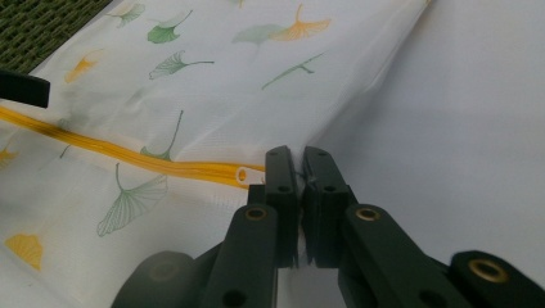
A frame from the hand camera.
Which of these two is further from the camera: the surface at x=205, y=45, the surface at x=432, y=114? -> The surface at x=205, y=45
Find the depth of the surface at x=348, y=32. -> About 220 mm
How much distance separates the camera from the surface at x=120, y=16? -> About 383 mm
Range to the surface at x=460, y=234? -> About 124 mm
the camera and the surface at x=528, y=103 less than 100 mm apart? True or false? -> False
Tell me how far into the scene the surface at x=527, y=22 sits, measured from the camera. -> About 182 mm
